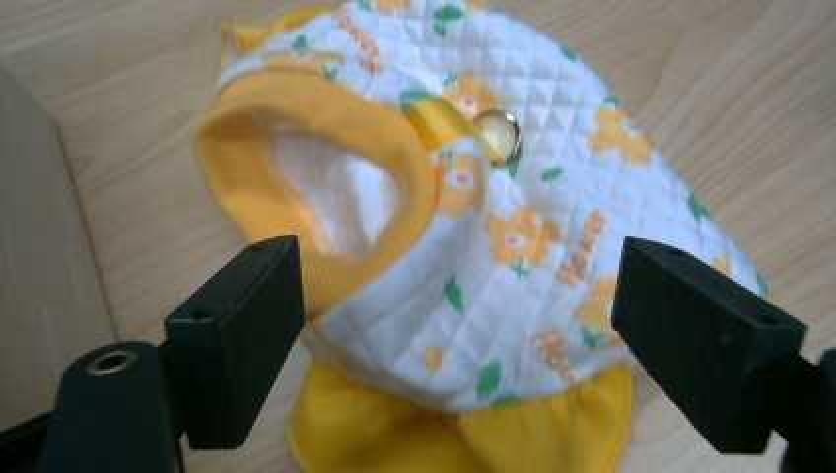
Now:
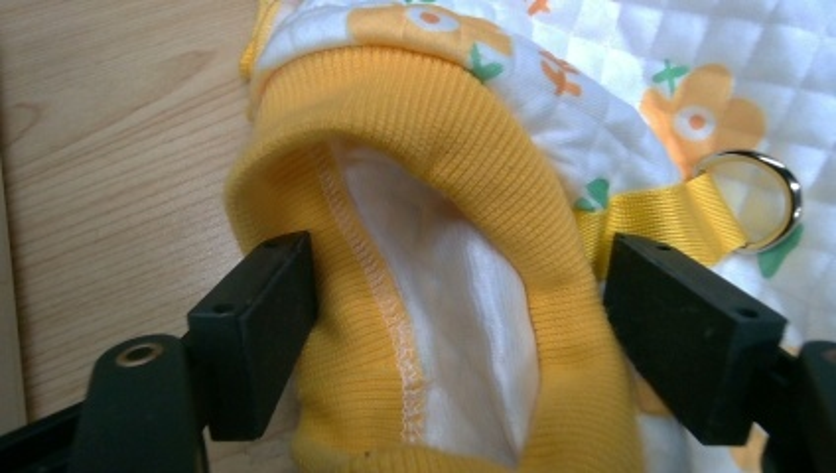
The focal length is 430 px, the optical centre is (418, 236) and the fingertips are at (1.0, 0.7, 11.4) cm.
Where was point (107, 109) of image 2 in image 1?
[130, 152]
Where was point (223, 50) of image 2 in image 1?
[200, 108]
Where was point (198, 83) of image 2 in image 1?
[186, 129]
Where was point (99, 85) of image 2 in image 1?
[124, 139]
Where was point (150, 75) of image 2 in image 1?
[155, 129]
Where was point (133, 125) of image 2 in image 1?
[148, 158]
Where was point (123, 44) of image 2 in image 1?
[136, 114]
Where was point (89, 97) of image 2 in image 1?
[118, 147]
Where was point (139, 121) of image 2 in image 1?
[151, 155]
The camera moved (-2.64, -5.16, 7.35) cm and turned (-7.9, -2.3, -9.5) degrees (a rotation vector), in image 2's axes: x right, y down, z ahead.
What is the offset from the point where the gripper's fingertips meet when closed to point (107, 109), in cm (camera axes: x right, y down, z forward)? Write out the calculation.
In image 1: (130, 152)
Lens distortion: small
With the camera's turn undone = (130, 152) rotated by (7.9, 2.3, 9.5) degrees = (165, 45)
Parallax in y = 45 − 109 = -64 px
Pixels from centre = 45 − 236 = -191 px
Depth = (focal length × move down − pixels from centre × move ahead) ÷ parallax = (430 × (-5.16) − (-191) × 7.35) ÷ (-64) = (-2218.8 − (-1403.85)) ÷ (-64) = -814.95 ÷ (-64) = 12.7 cm
Right of the camera ≈ -9.3 cm
Down from the camera ≈ -3.9 cm
Offset = (right, down, depth) − fingertips = (-9.3, -3.9, 12.7) − (1.0, 0.7, 11.4) = (-10.3, -4.6, 1.3) cm
Between the fingers? no
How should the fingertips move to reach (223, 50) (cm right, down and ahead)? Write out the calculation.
In image 1: (200, 108)
Lens distortion: small
With the camera's turn undone = (200, 108) rotated by (7.9, 2.3, 9.5) degrees = (239, 9)
Parallax in y = 9 − 50 = -41 px
Pixels from centre = 9 − 236 = -227 px
Depth = (focal length × move down − pixels from centre × move ahead) ÷ parallax = (430 × (-5.16) − (-227) × 7.35) ÷ (-41) = (-2218.8 − (-1668.45)) ÷ (-41) = -550.35 ÷ (-41) = 13.4 cm
Right of the camera = (x − centre x) × depth ÷ focal length = (223 − 418) × 13.4 ÷ 430 = -6.1 cm
Down from the camera = (y − centre y) × depth ÷ focal length = (50 − 236) × 13.4 ÷ 430 = -5.8 cm
Offset = (right, down, depth) − fingertips = (-6.1, -5.8, 13.4) − (1.0, 0.7, 11.4) = (-7.1, -6.5, 2.0) cm
Between the fingers? no
